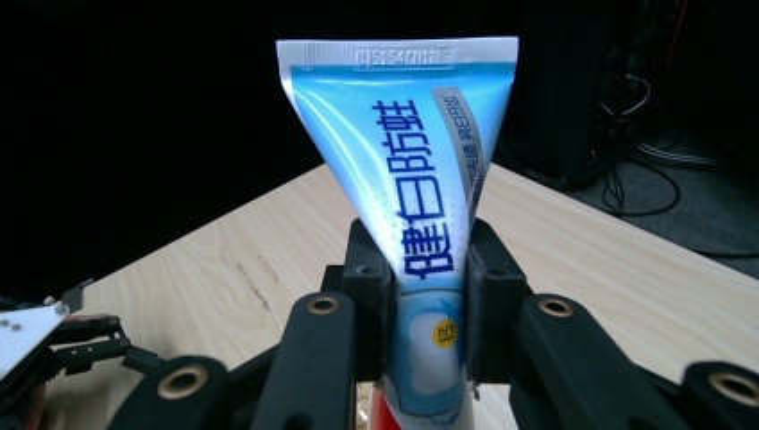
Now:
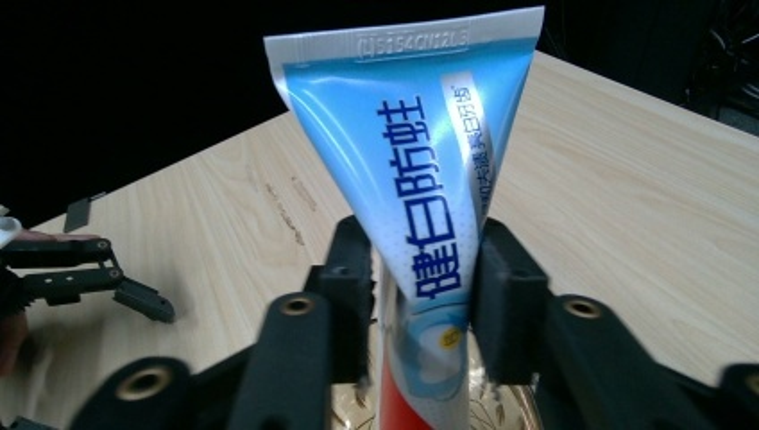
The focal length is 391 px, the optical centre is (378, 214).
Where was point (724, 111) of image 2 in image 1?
[625, 166]
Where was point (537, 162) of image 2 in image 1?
hidden
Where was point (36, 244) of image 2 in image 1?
[65, 324]
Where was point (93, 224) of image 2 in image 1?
[88, 308]
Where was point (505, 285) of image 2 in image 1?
on the gripper
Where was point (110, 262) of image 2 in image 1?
[117, 334]
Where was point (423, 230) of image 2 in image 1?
moved
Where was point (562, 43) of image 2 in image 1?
hidden
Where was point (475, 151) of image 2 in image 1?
moved
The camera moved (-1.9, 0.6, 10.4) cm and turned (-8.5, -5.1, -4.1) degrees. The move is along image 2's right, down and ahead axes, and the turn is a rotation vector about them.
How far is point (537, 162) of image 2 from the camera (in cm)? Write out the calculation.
Match in image 1: hidden, so can't triangulate
Depth ≈ 31.9 cm
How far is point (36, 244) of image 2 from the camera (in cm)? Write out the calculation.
Match in image 1: (65, 324)
Lens distortion: small
Without the rotation = (65, 324) rotated by (8.5, 5.1, 4.1) degrees = (121, 239)
Disparity in x = 121 − 36 = 85 px
Pixels from centre = 121 − 378 = -257 px
Depth = (focal length × move right − pixels from centre × move ahead) ÷ disparity = (391 × (-1.9) − (-257) × 10.4) ÷ 85 = (-742.9 − (-2672.8)) ÷ 85 = 1929.9 ÷ 85 = 22.7 cm
